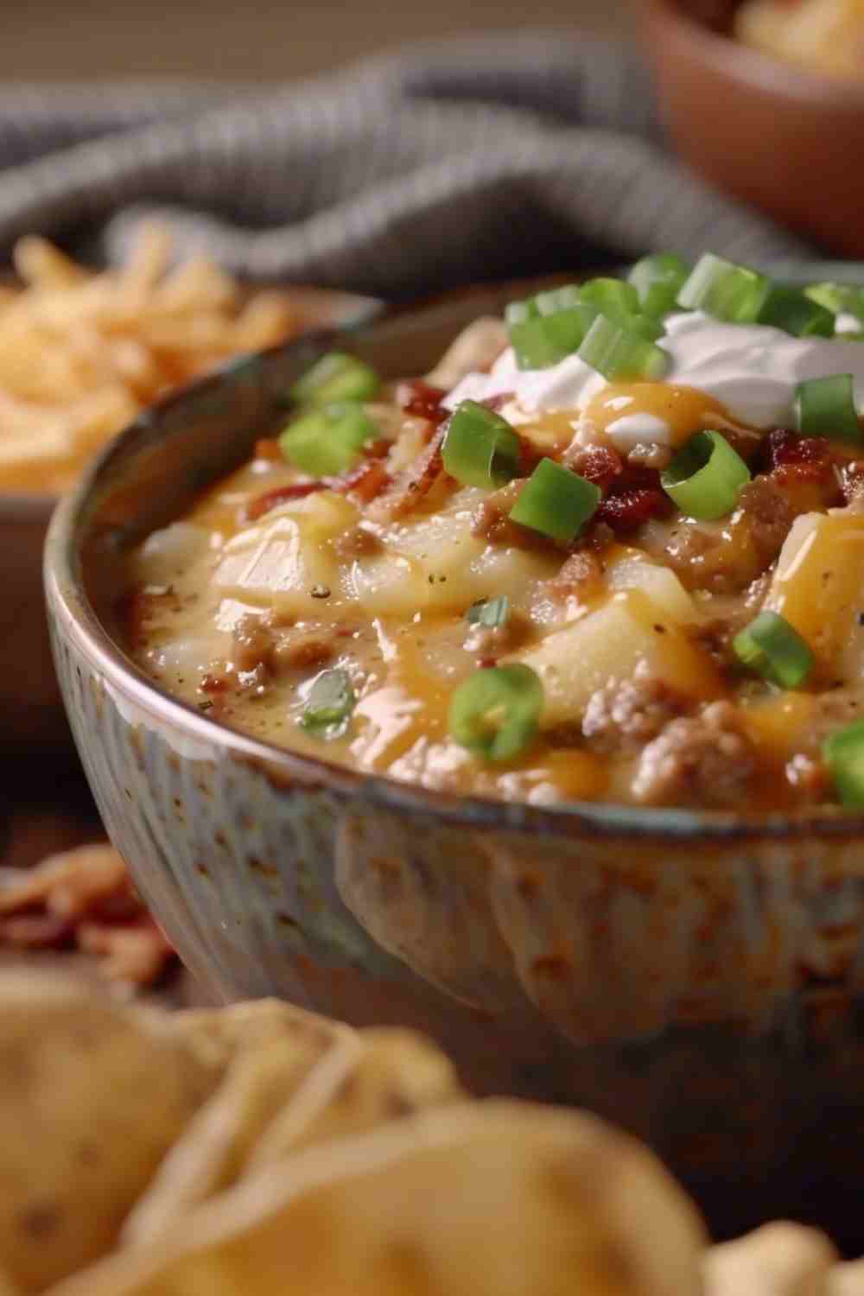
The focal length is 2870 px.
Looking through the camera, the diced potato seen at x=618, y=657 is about 353 mm away.
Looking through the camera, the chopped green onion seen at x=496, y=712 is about 346 mm away.
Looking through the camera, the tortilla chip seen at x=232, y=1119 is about 275 mm away.
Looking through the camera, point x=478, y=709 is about 345 mm away.
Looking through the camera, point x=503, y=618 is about 366 mm away.
